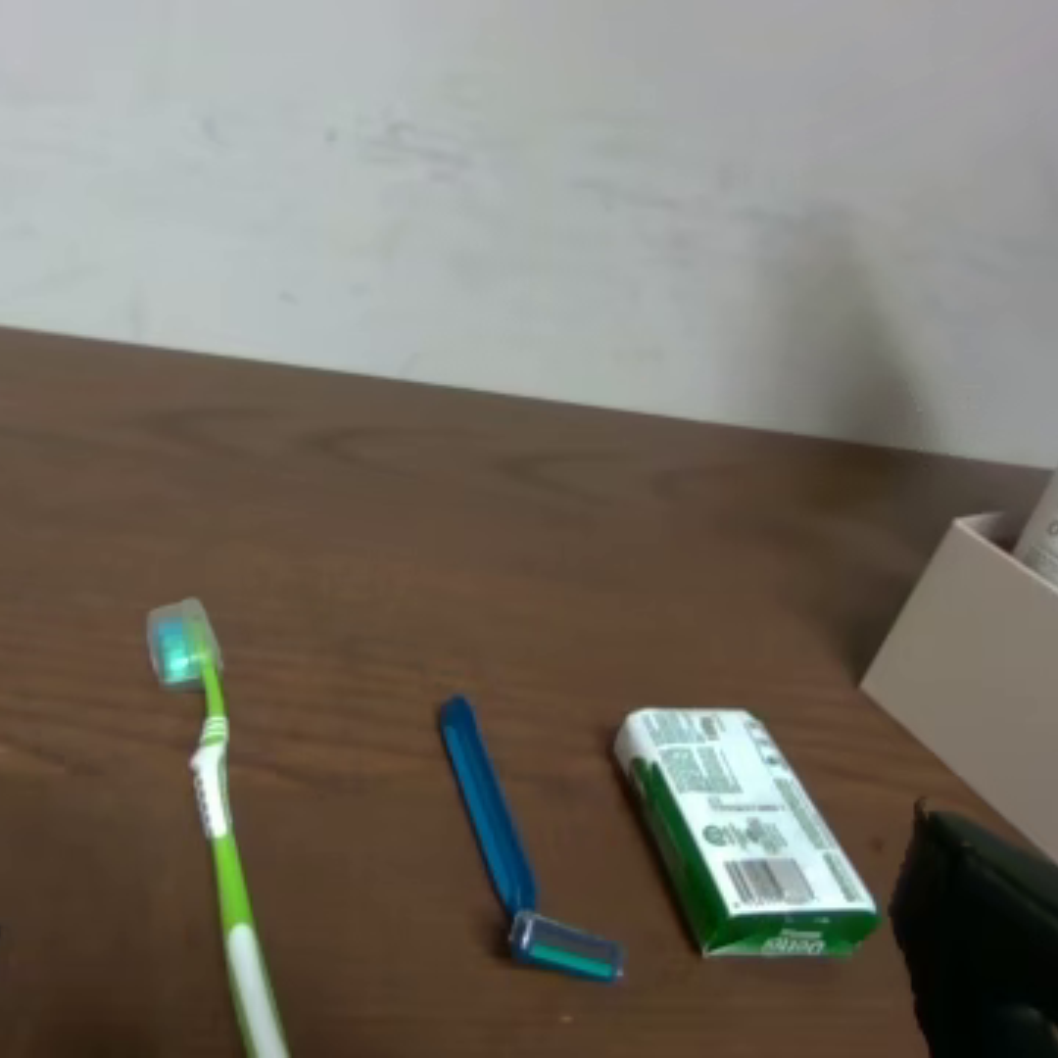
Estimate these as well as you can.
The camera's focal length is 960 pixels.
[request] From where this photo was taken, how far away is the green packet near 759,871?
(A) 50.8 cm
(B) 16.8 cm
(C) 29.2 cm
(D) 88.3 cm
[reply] (C)
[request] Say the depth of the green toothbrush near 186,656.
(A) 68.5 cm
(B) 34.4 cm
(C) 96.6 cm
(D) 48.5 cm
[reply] (B)
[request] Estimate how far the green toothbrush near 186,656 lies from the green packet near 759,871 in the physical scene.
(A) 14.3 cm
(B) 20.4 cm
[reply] (B)
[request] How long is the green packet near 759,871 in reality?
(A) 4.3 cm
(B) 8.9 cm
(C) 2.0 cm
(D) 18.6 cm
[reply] (B)
